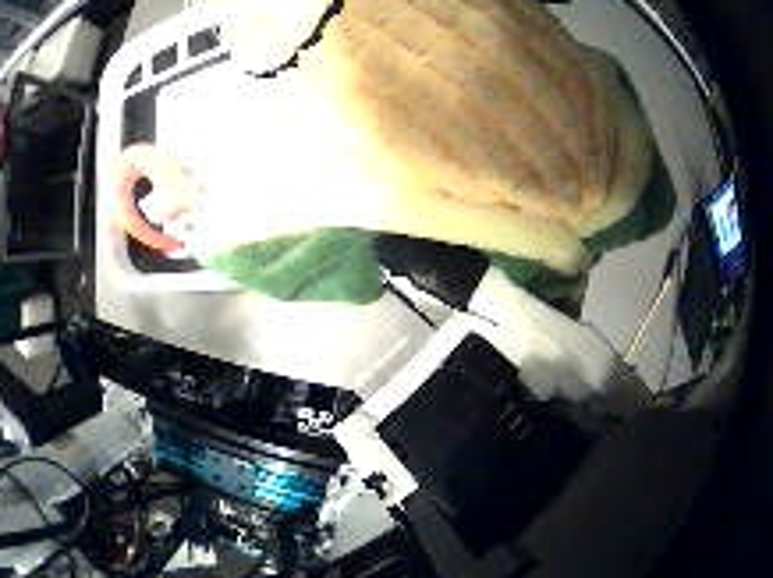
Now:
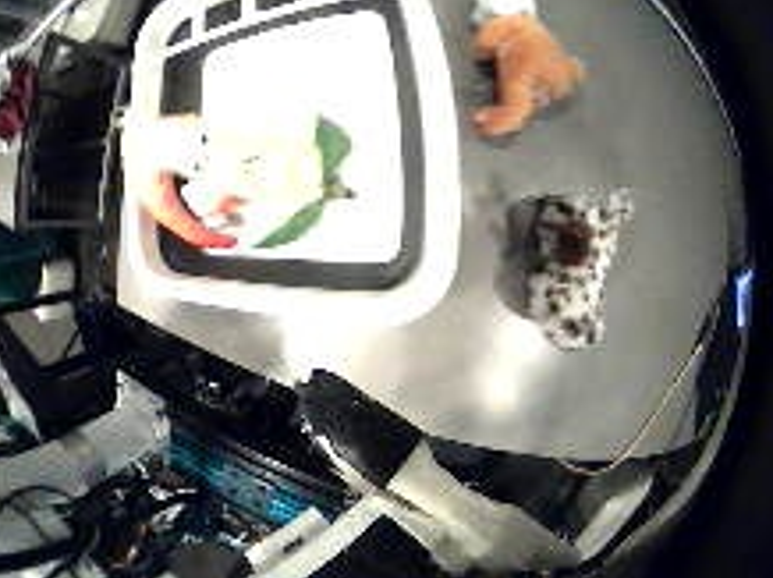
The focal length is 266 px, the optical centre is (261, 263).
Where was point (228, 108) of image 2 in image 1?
[179, 136]
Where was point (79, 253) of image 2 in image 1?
[57, 286]
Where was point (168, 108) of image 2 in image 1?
[125, 140]
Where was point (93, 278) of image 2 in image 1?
[73, 309]
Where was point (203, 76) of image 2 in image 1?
[157, 108]
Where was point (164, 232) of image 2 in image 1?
[132, 243]
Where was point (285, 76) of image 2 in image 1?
[221, 106]
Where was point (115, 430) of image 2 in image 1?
[103, 429]
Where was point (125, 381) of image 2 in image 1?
[108, 385]
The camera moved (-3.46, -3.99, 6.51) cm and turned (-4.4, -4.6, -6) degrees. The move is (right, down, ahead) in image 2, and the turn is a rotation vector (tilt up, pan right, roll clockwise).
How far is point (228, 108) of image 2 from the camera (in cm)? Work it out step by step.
In image 1: (179, 136)
Lens distortion: too large to triangulate
Depth: about 32.6 cm
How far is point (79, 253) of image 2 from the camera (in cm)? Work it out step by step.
In image 1: (57, 286)
Lens distortion: too large to triangulate
Depth: about 182.2 cm
